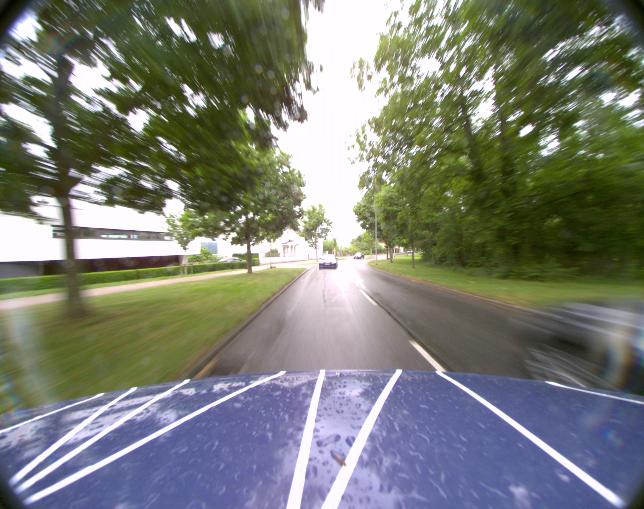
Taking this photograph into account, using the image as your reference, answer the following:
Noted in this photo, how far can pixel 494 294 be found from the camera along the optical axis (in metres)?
7.67

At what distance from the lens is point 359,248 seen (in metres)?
73.4

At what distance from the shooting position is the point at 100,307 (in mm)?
6517

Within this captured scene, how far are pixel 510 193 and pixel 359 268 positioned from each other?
565 inches

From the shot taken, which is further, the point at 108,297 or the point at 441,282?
the point at 441,282

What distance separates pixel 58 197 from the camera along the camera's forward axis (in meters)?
3.93

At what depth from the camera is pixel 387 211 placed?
804 inches

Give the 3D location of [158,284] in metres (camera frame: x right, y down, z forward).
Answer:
(-9.33, 1.58, 12.78)

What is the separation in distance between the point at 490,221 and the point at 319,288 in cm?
875

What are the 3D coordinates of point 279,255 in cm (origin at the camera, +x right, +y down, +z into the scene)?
(-835, -36, 4298)

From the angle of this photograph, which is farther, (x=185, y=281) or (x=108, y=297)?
(x=185, y=281)

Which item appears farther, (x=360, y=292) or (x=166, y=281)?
(x=166, y=281)

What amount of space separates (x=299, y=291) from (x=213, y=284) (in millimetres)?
4512

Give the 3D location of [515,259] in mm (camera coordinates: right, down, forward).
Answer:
(9130, 137, 10725)

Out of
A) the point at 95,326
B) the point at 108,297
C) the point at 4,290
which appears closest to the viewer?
the point at 95,326

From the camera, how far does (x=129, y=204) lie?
633 cm

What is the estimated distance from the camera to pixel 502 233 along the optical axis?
10307mm

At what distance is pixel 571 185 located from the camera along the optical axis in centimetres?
908

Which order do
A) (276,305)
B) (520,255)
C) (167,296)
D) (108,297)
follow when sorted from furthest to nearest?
(520,255)
(108,297)
(167,296)
(276,305)

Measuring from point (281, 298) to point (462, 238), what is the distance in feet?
52.1

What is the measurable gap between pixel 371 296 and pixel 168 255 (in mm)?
27344

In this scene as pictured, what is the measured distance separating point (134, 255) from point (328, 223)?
987 inches

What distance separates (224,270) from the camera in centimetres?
2521
